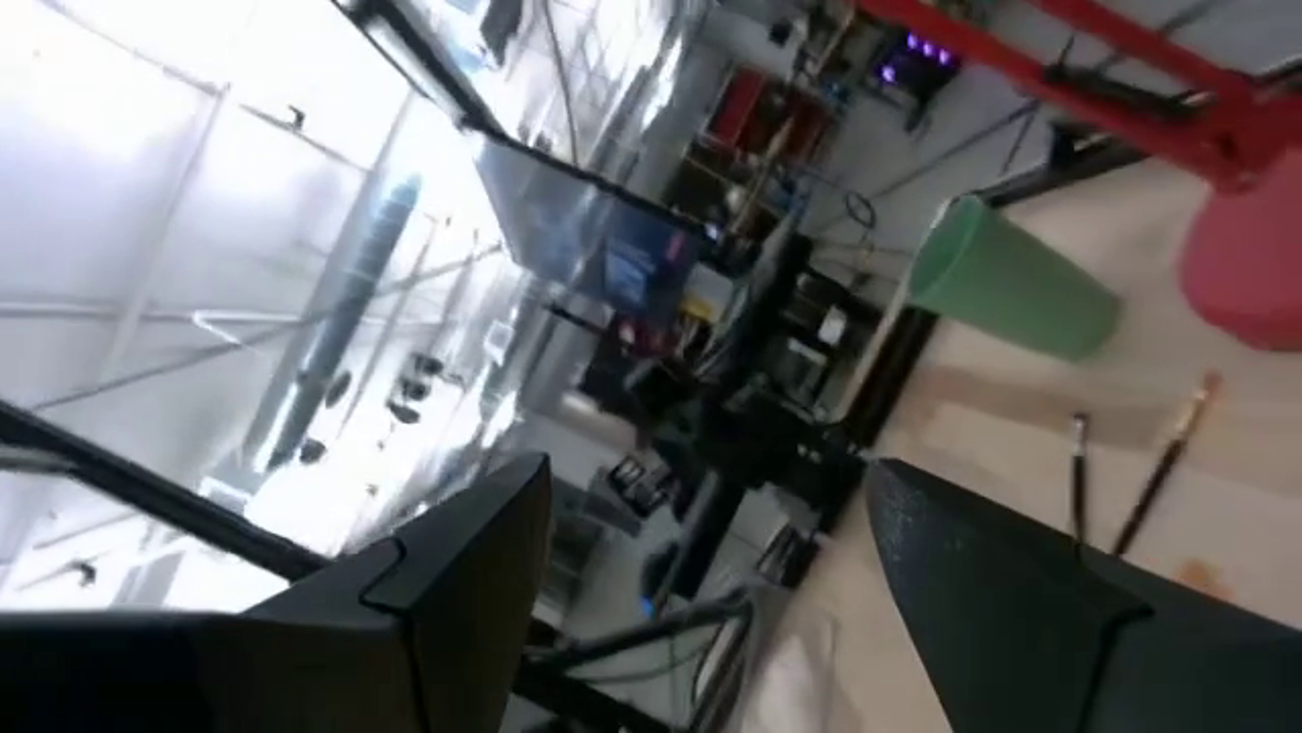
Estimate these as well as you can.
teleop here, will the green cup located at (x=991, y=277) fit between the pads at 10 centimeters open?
Yes

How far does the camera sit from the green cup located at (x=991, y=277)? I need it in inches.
Approximately 17.5 inches

